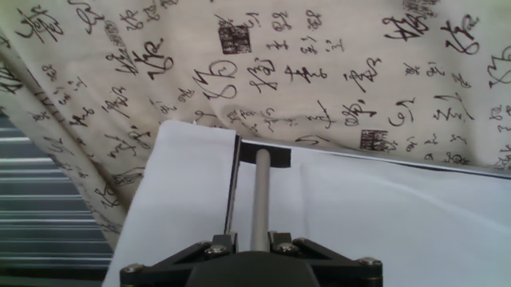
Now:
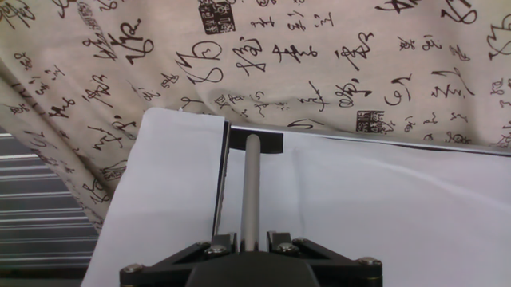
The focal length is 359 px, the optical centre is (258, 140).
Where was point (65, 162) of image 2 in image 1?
[79, 167]
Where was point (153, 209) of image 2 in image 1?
[170, 218]
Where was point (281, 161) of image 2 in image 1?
[289, 175]
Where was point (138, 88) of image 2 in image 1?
[156, 101]
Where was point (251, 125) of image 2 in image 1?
[260, 139]
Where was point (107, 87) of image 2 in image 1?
[125, 99]
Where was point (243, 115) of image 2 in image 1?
[253, 129]
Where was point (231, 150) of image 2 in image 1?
[241, 163]
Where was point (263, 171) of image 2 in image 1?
[272, 184]
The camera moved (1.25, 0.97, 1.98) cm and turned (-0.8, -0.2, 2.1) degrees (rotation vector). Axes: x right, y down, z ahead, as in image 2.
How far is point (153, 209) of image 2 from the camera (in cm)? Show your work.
Match in image 1: (170, 218)
Lens distortion: small
With the camera's turn undone = (170, 218) rotated by (0.8, 0.2, -2.1) degrees = (174, 216)
Disparity in x = 174 - 153 = 21 px
Pixels from centre = 174 - 258 = -84 px
Depth = (focal length * move right - pixels from centre * move ahead) / disparity = (359 * 1.25 - (-84) * 1.98) / 21 = (448.75 - (-166.32)) / 21 = 615.07 / 21 = 29.3 cm
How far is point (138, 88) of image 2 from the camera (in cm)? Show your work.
Match in image 1: (156, 101)
Lens distortion: small
With the camera's turn undone = (156, 101) rotated by (0.8, 0.2, -2.1) degrees = (156, 100)
Disparity in x = 156 - 138 = 18 px
Pixels from centre = 156 - 258 = -102 px
Depth = (focal length * move right - pixels from centre * move ahead) / disparity = (359 * 1.25 - (-102) * 1.98) / 18 = (448.75 - (-201.96)) / 18 = 650.71 / 18 = 36.2 cm
